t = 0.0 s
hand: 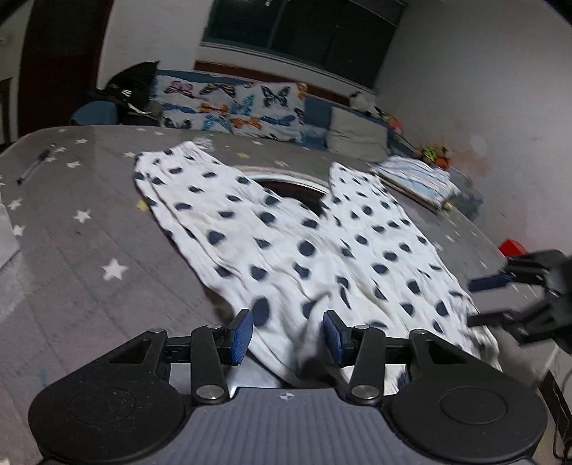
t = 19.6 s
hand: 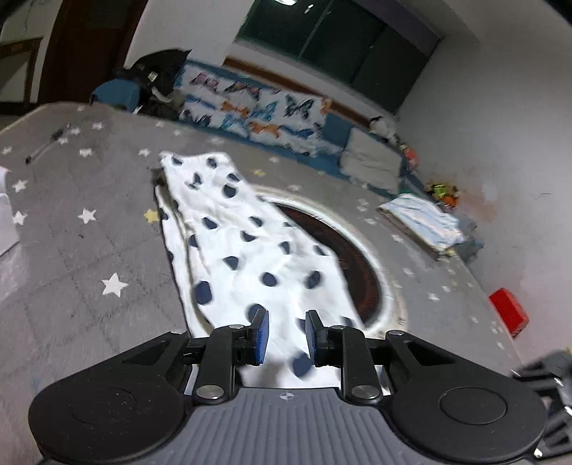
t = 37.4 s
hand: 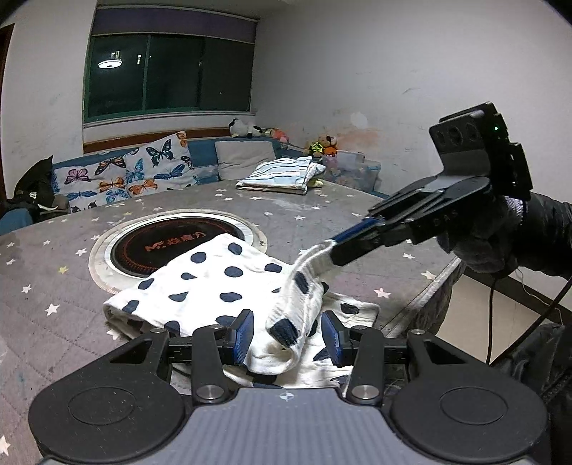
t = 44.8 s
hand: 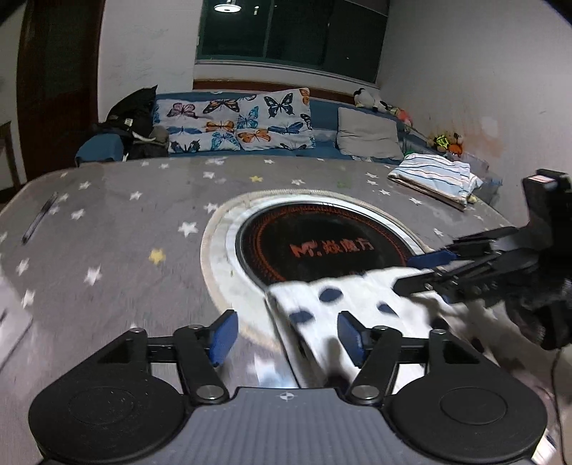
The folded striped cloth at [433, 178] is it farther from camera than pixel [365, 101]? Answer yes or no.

no

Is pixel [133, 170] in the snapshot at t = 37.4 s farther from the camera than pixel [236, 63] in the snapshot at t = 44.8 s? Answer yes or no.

no

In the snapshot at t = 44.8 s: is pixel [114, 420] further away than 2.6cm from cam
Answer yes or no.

yes

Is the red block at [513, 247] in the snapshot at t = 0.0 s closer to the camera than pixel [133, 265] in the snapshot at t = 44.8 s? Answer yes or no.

no

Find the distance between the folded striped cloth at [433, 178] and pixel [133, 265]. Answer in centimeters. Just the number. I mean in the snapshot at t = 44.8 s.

62

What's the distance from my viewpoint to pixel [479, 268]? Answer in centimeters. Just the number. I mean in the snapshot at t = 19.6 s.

164

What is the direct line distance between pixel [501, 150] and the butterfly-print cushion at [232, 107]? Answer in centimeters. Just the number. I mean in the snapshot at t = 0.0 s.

201

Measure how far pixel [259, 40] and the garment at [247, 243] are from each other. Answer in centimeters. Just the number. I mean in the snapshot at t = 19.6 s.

265

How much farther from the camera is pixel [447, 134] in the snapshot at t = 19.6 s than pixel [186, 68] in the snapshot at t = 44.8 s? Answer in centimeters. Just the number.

53

